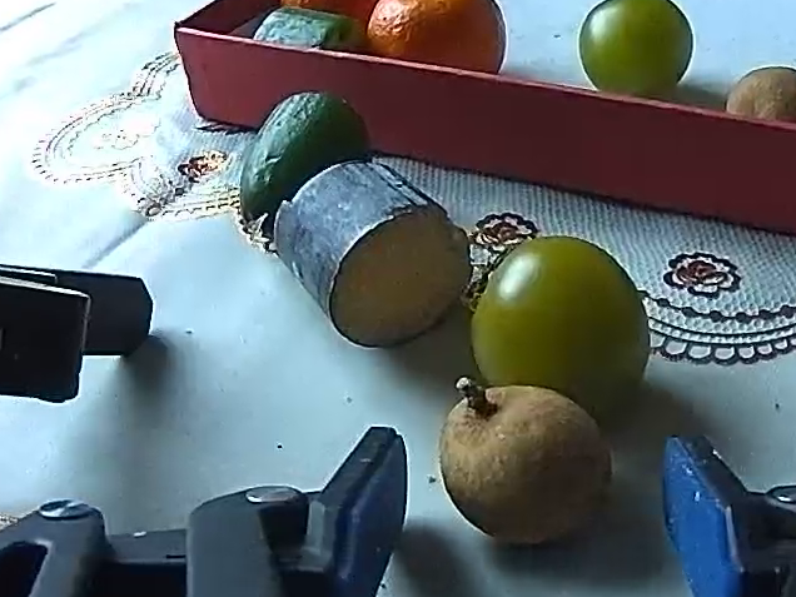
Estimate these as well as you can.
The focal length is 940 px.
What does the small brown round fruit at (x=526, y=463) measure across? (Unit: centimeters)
I'd say 3.0 cm.

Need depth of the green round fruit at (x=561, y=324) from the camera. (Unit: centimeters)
About 17.2 cm from the camera.

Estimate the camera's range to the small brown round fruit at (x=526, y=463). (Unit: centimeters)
15.0 cm or so.

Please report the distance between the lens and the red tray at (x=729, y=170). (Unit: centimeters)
Maybe 22.4 cm.

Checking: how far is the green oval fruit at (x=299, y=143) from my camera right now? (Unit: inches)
Approximately 9.3 in.

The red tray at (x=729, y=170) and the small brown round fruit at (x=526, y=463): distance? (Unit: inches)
About 4.0 in.

